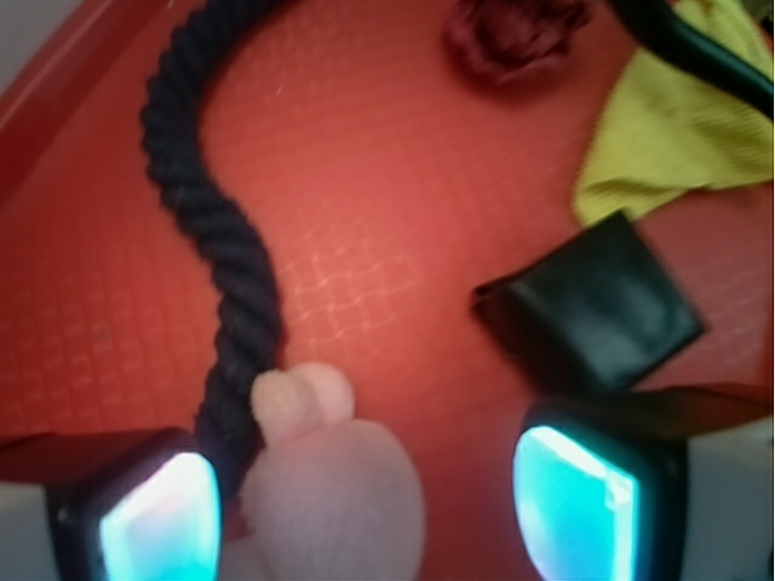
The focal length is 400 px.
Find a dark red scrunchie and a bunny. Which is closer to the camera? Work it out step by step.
Dark red scrunchie: at (515, 36), depth ≈ 11.3 cm
Bunny: at (333, 496), depth ≈ 8.4 cm
Depths: 8.4 < 11.3
Closer: bunny
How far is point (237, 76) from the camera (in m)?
0.130
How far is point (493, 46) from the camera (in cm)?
12.0
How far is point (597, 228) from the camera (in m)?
0.101
